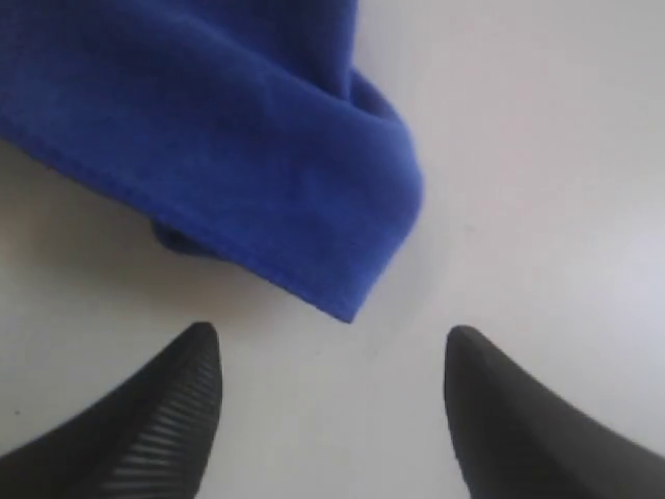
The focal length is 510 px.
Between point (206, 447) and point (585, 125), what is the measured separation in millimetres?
205

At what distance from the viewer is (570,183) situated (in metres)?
0.220

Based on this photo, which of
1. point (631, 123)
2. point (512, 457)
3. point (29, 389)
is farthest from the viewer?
point (631, 123)

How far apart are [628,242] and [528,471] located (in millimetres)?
172

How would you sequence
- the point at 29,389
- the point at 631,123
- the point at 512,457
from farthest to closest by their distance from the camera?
the point at 631,123
the point at 29,389
the point at 512,457

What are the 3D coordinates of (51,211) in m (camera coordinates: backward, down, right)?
(-0.190, -0.007, -0.103)

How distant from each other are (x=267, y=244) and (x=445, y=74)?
0.115 meters

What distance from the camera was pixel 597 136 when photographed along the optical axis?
227 mm

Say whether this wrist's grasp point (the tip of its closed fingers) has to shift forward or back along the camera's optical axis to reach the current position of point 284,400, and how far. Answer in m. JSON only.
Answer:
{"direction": "forward", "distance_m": 0.061}

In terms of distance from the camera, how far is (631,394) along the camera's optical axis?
19.9 cm

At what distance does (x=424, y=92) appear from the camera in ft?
0.730

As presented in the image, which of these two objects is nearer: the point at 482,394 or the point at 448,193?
the point at 482,394

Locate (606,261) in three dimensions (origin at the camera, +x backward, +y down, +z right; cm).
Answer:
(-21.2, 1.2, 11.3)

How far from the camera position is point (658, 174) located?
22.6cm

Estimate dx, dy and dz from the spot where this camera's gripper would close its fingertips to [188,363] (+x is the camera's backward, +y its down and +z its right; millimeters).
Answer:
(25, -9, -28)

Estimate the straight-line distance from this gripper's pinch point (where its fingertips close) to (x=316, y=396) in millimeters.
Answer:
69

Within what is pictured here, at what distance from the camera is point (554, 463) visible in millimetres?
68

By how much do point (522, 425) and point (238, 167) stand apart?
0.130 metres

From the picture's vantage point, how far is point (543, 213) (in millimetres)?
214

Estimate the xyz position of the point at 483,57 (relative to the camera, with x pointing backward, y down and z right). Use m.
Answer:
(-0.231, -0.078, 0.068)

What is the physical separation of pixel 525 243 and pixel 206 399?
15.1 centimetres

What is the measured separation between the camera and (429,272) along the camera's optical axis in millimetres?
201

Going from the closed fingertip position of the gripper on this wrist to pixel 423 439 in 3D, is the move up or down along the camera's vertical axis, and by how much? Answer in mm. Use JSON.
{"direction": "down", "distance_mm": 41}

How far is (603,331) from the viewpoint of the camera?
20.4 cm

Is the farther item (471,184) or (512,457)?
(471,184)

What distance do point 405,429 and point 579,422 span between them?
0.375ft
